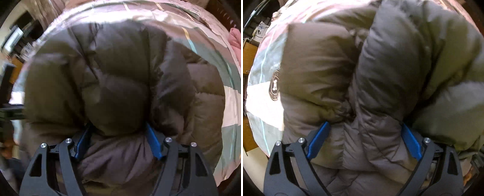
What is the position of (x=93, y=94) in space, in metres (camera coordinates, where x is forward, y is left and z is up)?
(0.078, 0.021, 0.004)

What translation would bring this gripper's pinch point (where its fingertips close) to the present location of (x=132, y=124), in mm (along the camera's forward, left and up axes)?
(-37, -14, 11)

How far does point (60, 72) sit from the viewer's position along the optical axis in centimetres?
6.6

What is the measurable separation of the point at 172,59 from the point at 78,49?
0.087m

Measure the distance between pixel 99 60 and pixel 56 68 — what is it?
0.127 feet

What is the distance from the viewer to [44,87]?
0.063 m

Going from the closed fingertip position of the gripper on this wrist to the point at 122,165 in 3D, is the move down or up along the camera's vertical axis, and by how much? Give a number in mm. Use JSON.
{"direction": "down", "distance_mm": 21}

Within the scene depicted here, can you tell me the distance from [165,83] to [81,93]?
3.02 inches

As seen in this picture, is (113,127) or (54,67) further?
(113,127)

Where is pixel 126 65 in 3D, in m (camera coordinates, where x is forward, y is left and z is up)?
(0.076, -0.008, 0.029)

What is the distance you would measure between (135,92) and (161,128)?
47 millimetres

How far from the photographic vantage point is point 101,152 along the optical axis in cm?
7.3

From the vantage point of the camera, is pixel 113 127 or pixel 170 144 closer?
pixel 170 144

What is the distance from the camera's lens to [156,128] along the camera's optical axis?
0.089 metres

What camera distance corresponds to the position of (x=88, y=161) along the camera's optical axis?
6.2 cm

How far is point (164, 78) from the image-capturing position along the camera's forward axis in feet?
0.245

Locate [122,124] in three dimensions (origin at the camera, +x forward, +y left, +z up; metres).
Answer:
(0.089, -0.004, -0.025)

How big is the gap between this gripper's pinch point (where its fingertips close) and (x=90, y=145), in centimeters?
5.6

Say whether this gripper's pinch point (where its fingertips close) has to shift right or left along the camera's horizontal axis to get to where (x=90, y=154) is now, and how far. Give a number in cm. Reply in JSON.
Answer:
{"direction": "left", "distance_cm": 2.6}

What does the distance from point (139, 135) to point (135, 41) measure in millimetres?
95

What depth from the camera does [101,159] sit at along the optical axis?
6.6 cm

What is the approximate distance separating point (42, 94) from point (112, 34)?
8.5 centimetres

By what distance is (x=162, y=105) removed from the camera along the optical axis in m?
0.080

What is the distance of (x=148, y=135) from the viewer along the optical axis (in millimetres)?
88
